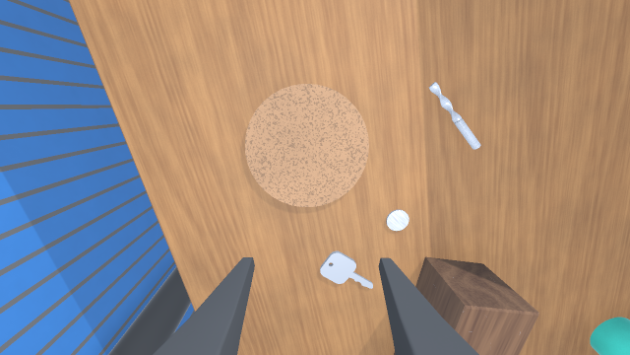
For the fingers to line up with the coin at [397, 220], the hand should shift 7.1 cm right.
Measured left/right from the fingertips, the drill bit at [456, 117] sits 10.8 cm right.
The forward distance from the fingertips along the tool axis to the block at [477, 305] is 0.8 cm.
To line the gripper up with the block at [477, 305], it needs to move 11.5 cm right.
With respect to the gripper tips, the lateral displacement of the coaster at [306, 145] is 0.8 cm left.
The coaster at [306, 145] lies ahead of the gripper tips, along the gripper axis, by 8.5 cm.
